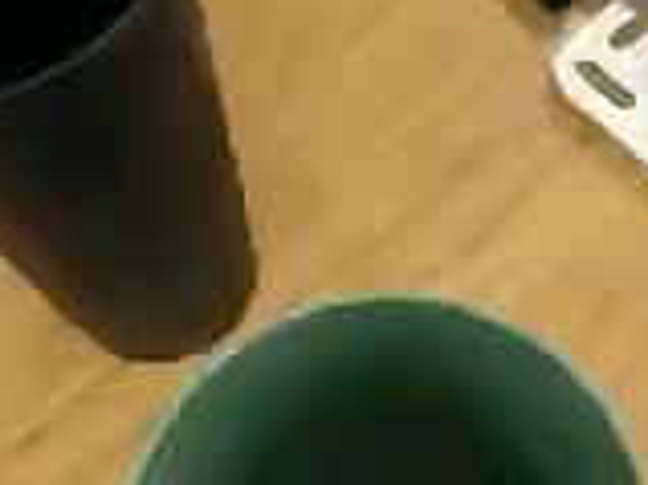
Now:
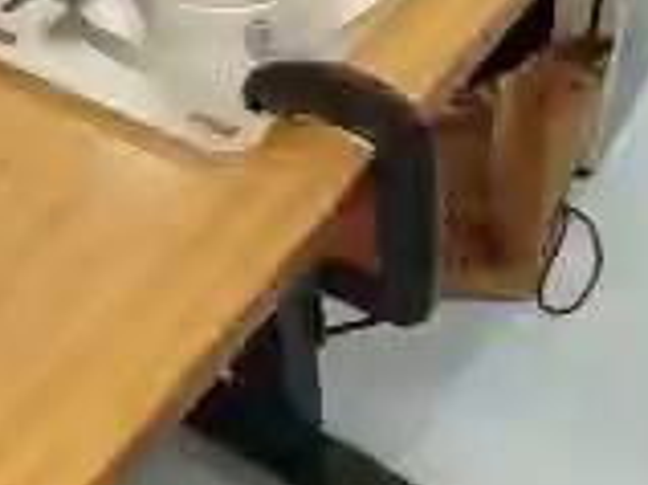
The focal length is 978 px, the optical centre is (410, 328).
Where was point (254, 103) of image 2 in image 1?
out of view
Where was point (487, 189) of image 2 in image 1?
out of view
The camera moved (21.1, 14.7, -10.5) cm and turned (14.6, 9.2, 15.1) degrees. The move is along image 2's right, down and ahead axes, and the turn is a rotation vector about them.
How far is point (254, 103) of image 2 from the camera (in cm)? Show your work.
In image 1: out of view, so can't triangulate
Estimated depth ~ 46.5 cm
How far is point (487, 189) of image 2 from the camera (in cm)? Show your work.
In image 1: out of view, so can't triangulate
Estimated depth ~ 121.2 cm
